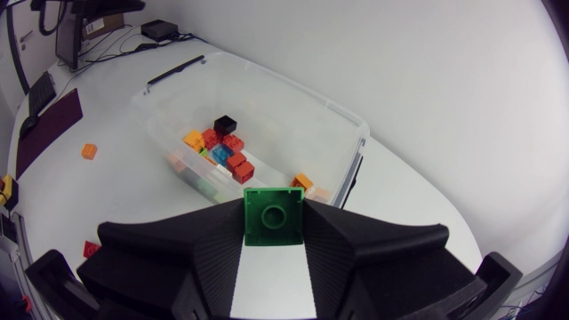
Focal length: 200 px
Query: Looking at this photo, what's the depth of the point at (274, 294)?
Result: 25.0 centimeters
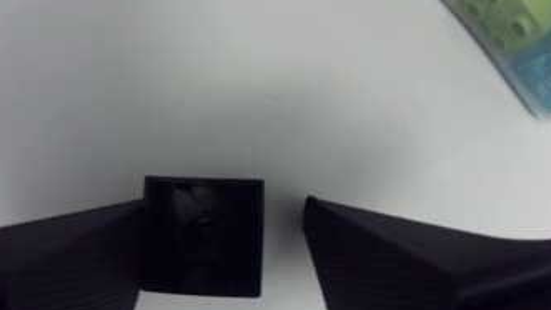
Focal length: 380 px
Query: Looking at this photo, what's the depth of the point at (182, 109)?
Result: 12.2 centimeters
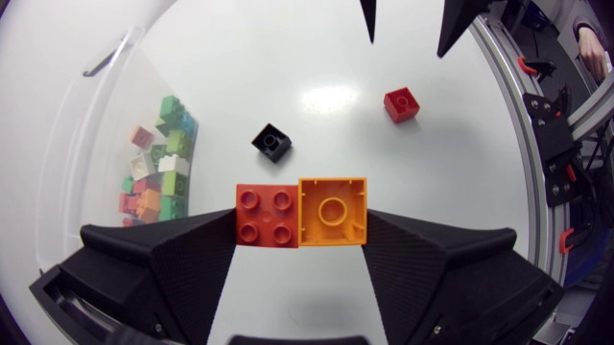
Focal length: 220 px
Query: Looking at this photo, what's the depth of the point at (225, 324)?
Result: 19.5 centimeters
